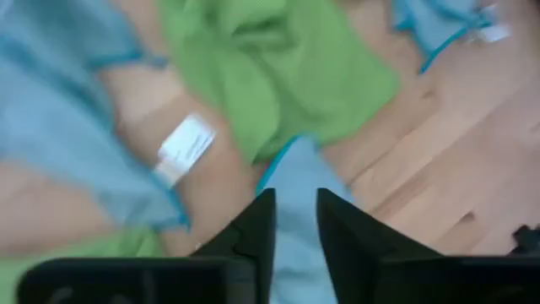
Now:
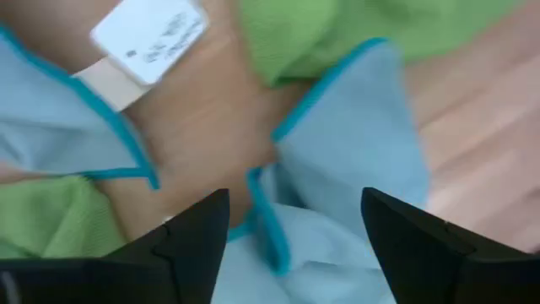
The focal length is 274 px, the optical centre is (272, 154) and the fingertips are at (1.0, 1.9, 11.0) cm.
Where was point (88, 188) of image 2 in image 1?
[151, 234]
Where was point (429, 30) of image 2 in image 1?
[335, 123]
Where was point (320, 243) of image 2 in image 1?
[286, 252]
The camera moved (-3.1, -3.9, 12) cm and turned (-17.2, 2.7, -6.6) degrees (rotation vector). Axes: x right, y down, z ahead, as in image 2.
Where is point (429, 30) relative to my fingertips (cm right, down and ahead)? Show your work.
In image 1: (335, 123)
Lens distortion: small
With the camera's turn undone = (335, 123) rotated by (17.2, -2.7, 6.6) degrees = (334, 43)
Parallax in x = 334 − 429 = -95 px
Pixels from centre = 334 − 272 = 62 px
Depth = (focal length × move right − pixels from centre × move ahead) / parallax = (274 × (-3.1) − 62 × 12) / (-95) = (-849.4 − 744) / (-95) = -1593.4 / (-95) = 16.8 cm
Right of the camera = (x − centre x) × depth / focal length = (429 − 272) × 16.8 / 274 = 9.6 cm
Down from the camera = (y − centre y) × depth / focal length = (30 − 154) × 16.8 / 274 = -7.6 cm
From the fingertips = (right, down, depth) − fingertips = (9.6, -7.6, 16.8) − (1.0, 1.9, 11.0) = (8.6, -9.5, 5.8) cm
Between the fingers? no
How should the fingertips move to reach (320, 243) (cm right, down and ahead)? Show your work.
In image 1: (286, 252)
Lens distortion: small
With the camera's turn undone = (286, 252) rotated by (17.2, -2.7, 6.6) degrees = (266, 166)
Parallax in y = 166 − 243 = -77 px
Pixels from centre = 166 − 154 = 12 px
Depth = (focal length × move down − pixels from centre × move ahead) / parallax = (274 × (-3.9) − 12 × 12) / (-77) = (-1068.6 − 144) / (-77) = -1212.6 / (-77) = 15.7 cm
Right of the camera = (x − centre x) × depth / focal length = (320 − 272) × 15.7 / 274 = 2.8 cm
Down from the camera = (y − centre y) × depth / focal length = (243 − 154) × 15.7 / 274 = 5.1 cm
From the fingertips = (right, down, depth) − fingertips = (2.8, 5.1, 15.7) − (1.0, 1.9, 11.0) = (1.8, 3.2, 4.7) cm
Between the fingers? no
